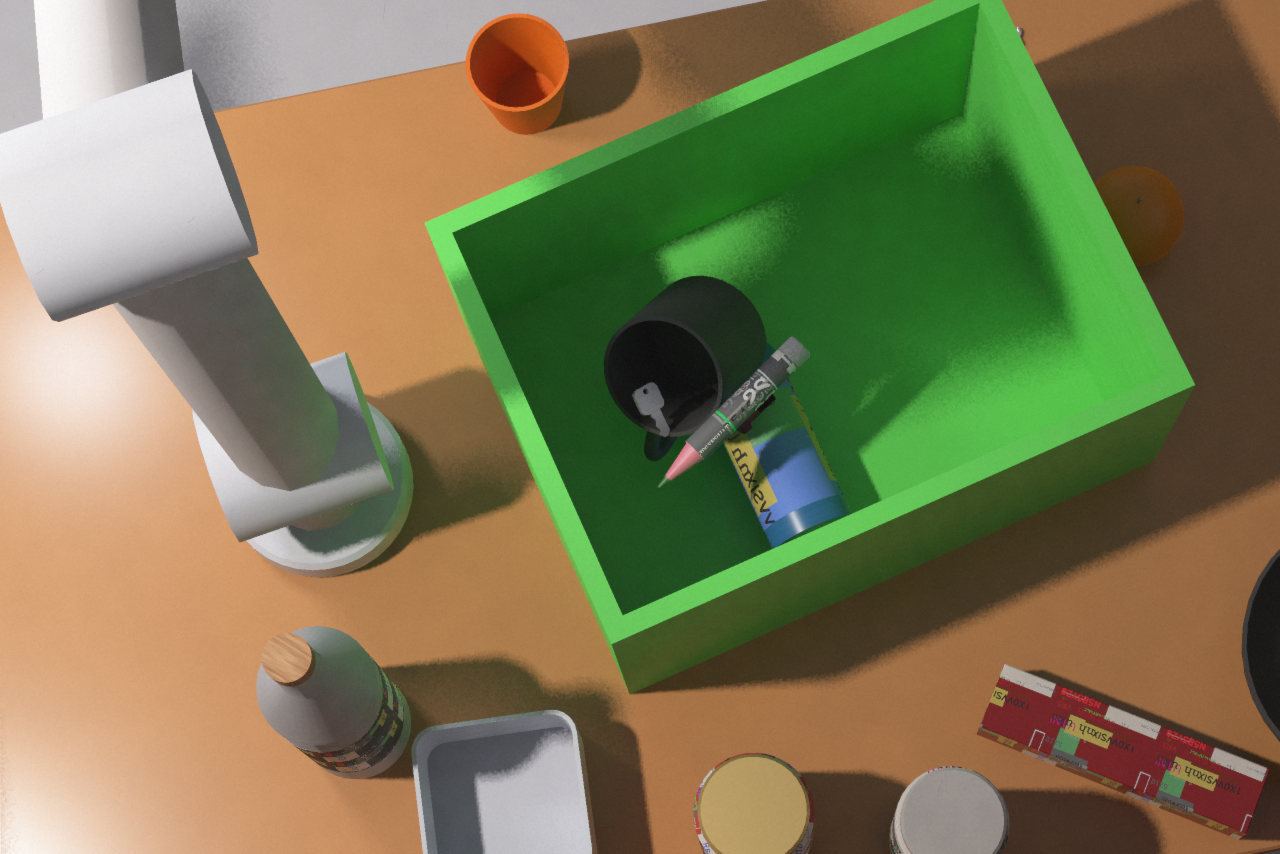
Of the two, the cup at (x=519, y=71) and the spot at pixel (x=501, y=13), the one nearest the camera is the cup at (x=519, y=71).
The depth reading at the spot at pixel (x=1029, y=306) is 2.1 meters.
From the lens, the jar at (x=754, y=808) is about 1.9 meters away.
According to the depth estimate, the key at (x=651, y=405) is 2.0 meters from the camera.
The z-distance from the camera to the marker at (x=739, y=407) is 2.0 meters.
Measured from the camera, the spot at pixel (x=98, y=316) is 2.2 meters away.
